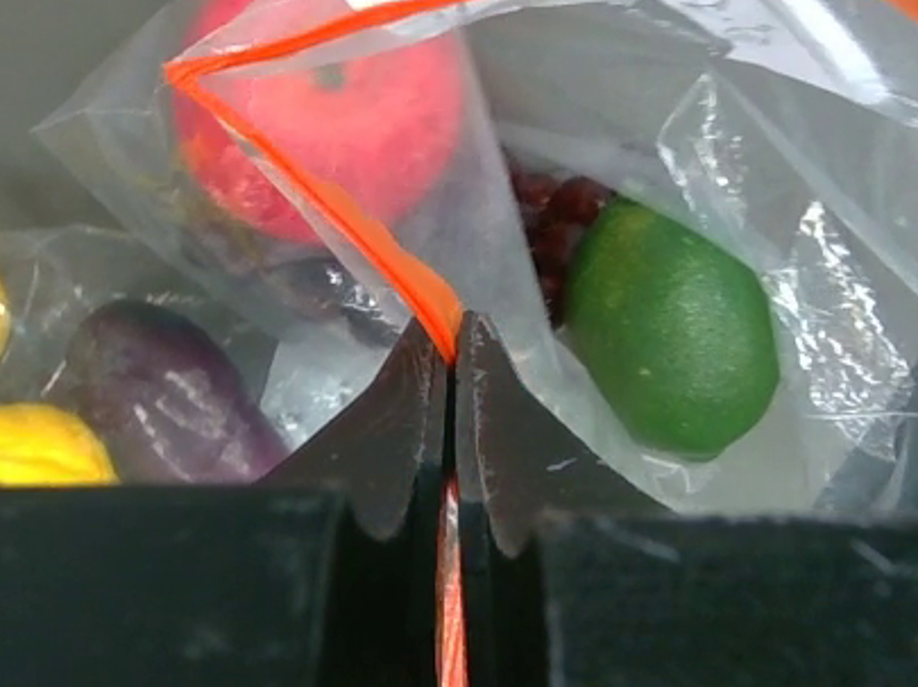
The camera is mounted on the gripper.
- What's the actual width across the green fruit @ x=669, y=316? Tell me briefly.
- 7.1 cm or so.
